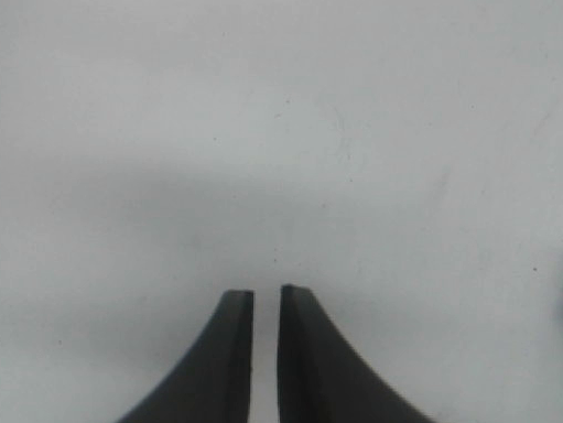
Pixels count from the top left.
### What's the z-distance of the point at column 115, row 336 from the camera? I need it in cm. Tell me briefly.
I'd estimate 26.7 cm.

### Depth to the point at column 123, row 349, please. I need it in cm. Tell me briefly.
About 27.0 cm.

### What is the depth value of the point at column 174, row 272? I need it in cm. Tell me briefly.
About 26.3 cm from the camera.

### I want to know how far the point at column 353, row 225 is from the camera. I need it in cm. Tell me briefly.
The point at column 353, row 225 sits about 27.5 cm away.

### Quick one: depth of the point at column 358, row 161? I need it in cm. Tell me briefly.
The camera is 26.5 cm from the point at column 358, row 161.

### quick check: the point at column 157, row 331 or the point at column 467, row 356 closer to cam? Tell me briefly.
That's the point at column 157, row 331.

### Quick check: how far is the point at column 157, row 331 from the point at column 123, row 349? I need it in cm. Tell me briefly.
I get 1.8 cm.

